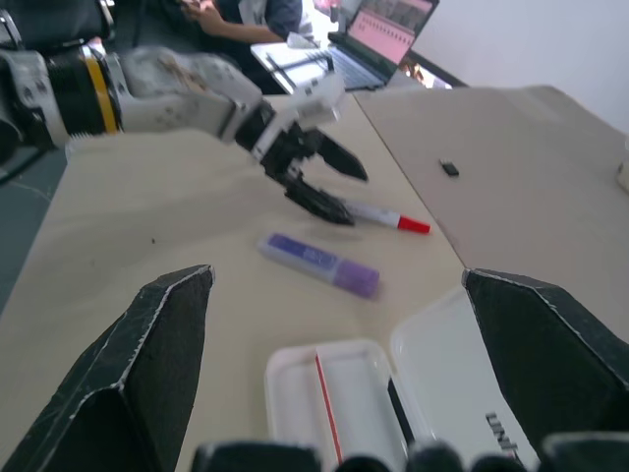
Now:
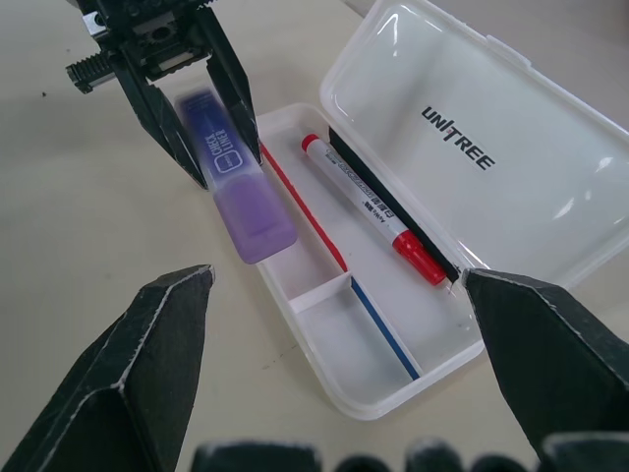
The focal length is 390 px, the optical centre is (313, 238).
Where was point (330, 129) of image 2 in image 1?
[390, 377]
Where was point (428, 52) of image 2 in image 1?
hidden
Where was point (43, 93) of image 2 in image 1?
[153, 240]
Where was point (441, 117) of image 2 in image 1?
[503, 435]
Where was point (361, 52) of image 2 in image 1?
[438, 318]
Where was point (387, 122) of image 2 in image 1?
[447, 403]
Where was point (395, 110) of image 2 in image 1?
[458, 396]
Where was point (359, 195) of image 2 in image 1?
out of view
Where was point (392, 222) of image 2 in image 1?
out of view
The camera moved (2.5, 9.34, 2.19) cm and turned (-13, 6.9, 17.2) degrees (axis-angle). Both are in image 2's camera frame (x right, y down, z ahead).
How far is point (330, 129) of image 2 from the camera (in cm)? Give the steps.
In image 1: (390, 377)
Lens distortion: small
Corrected for the turn = (390, 377) rotated by (13, -6.9, -17.2) degrees = (363, 263)
Disparity in y = 263 - 129 = 134 px
Pixels from centre = 263 - 238 = 25 px
Depth = (focal length · move down - pixels from centre · move ahead) / disparity = (390 · 9.34 - 25 · 2.19) / 134 = (3642.6 - 54.75) / 134 = 3587.85 / 134 = 26.8 cm
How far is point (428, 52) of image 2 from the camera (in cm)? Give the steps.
In image 1: hidden, so can't triangulate
Depth ≈ 22.4 cm
